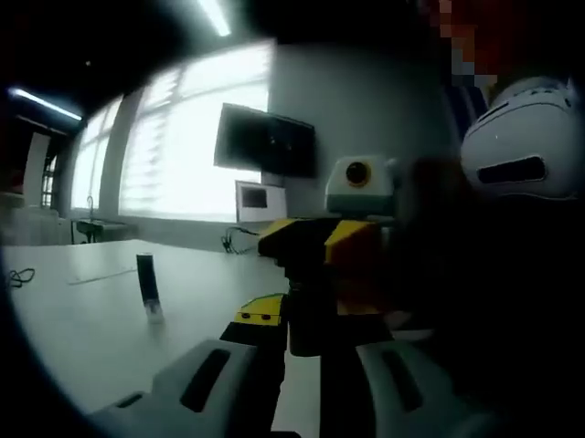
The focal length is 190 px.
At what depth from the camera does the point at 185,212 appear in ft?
4.46

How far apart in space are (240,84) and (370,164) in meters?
1.69

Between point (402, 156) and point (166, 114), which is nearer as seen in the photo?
point (402, 156)

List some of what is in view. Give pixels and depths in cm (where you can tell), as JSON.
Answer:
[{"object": "white table", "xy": [81, 319]}, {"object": "dark slender tube", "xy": [148, 287], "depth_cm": 22.3}]

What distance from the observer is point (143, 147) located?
1.46 meters

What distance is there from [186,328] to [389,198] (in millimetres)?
359

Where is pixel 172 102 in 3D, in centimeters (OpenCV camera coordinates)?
(-129.2, -112.1, 143.9)

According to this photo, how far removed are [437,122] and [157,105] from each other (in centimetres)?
269.7

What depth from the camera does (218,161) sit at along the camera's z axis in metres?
0.88

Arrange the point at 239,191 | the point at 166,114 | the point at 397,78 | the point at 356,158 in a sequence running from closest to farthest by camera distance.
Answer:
the point at 356,158 → the point at 239,191 → the point at 397,78 → the point at 166,114

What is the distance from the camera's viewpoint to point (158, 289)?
0.36 metres

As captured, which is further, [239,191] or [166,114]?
[166,114]

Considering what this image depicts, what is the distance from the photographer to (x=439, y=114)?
1.10m

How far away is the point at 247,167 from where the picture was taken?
967 millimetres

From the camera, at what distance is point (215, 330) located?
25.9 centimetres

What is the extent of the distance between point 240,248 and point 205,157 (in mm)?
784

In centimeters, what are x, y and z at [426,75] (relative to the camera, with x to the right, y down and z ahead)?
(114.7, -122.6, 111.8)

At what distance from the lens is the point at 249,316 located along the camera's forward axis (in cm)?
8.5
